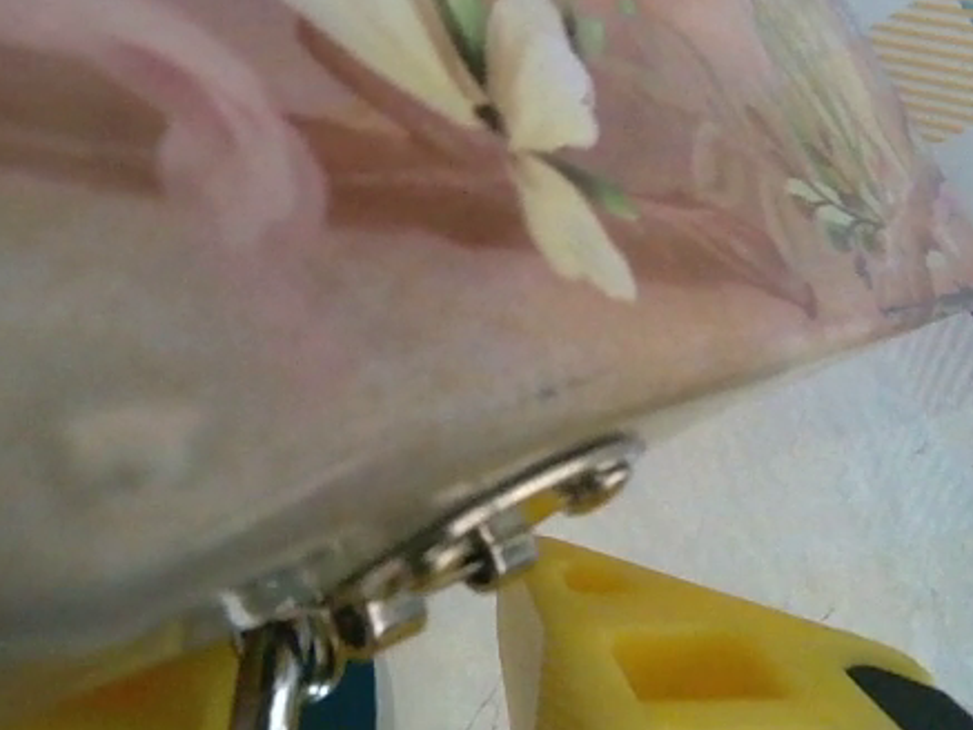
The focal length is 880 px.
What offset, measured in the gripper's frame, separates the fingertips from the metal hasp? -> right: 0.008m; up: 0.021m; back: 0.016m
